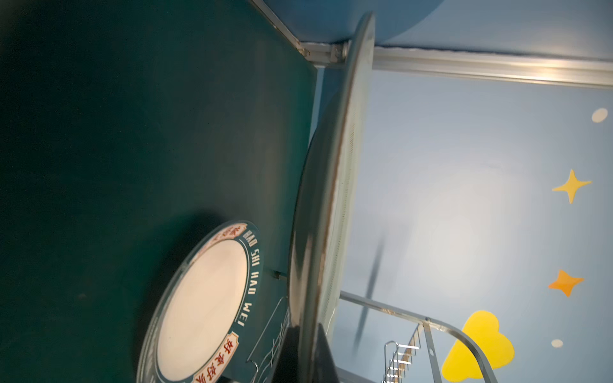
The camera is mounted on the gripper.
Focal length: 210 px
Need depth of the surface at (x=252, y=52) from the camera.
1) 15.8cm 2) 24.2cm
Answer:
2
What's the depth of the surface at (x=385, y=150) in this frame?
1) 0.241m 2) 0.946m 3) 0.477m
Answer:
3
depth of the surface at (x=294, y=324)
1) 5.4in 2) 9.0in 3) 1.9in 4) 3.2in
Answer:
4
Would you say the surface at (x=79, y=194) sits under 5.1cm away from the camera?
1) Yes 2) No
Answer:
2
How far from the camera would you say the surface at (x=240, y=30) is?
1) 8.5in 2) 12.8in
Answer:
1
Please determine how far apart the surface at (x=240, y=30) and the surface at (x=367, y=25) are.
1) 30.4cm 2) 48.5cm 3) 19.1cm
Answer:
3
